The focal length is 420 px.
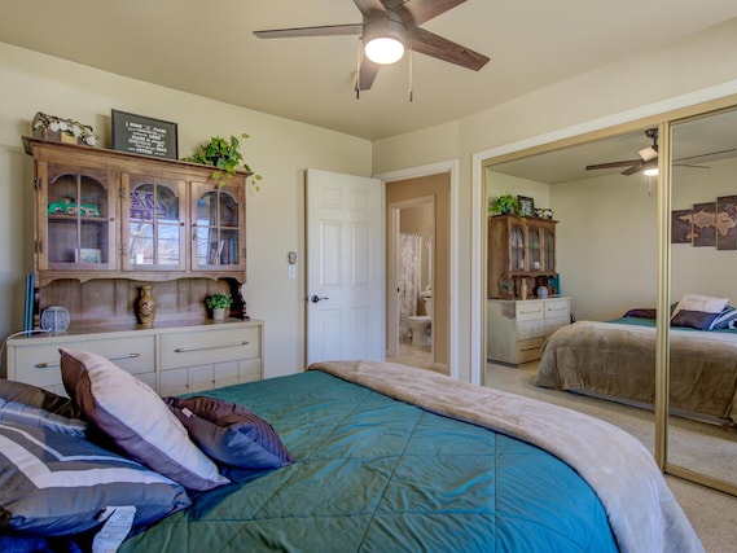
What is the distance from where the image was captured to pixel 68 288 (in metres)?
2.70

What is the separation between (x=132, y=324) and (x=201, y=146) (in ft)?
4.60

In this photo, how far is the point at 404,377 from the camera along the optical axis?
1.95 m

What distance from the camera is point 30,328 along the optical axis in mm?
2382

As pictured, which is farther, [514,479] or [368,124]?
[368,124]

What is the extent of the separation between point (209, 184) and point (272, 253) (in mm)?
822

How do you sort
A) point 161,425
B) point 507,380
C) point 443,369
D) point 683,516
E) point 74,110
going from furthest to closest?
1. point 443,369
2. point 507,380
3. point 74,110
4. point 683,516
5. point 161,425

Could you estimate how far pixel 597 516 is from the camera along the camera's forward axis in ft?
3.48

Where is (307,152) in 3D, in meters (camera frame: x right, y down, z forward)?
(-0.56, -1.14, 3.86)

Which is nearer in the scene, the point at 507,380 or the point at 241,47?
the point at 241,47

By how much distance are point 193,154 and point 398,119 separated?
172 cm

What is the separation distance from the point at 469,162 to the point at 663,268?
1.66m

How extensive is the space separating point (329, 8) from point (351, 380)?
186cm

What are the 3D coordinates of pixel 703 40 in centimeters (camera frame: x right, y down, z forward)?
(184, -129, 229)

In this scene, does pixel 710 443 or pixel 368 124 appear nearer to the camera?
pixel 710 443

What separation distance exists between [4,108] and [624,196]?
3.87m

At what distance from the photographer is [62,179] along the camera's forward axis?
2552 millimetres

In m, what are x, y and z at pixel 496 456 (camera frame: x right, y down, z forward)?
(0.37, 0.52, 1.20)

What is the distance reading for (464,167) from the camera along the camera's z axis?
3.57 metres

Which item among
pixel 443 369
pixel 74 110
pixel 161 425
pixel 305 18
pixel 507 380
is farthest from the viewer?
pixel 443 369

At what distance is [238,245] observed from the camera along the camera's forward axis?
3.16m

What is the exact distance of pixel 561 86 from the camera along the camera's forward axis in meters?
2.92

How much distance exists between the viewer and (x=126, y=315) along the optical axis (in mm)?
2901
